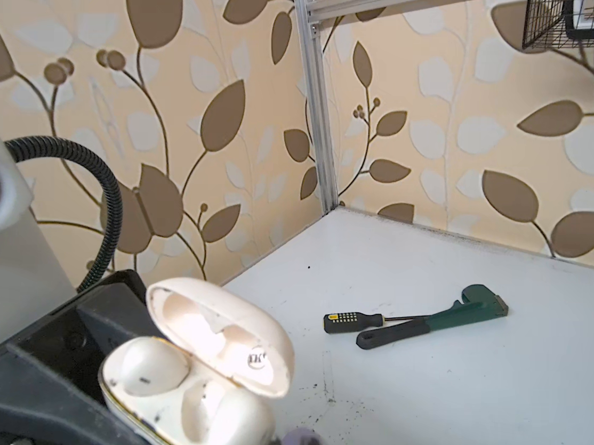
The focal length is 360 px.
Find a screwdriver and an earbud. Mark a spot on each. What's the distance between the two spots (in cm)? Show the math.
Screwdriver: pixel (345, 321), depth ≈ 55.0 cm
Earbud: pixel (153, 365), depth ≈ 9.9 cm
Gap across the image ≈ 14.1 cm
Depth gap = 55.0 - 9.9 = 45.1 cm
Distance = sqrt(gap across the image^2 + depth gap^2) = sqrt(14.1^2 + 45.1^2) = 47.3 cm
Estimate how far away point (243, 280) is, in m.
0.736
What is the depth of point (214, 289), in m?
0.111
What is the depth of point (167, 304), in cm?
11.6
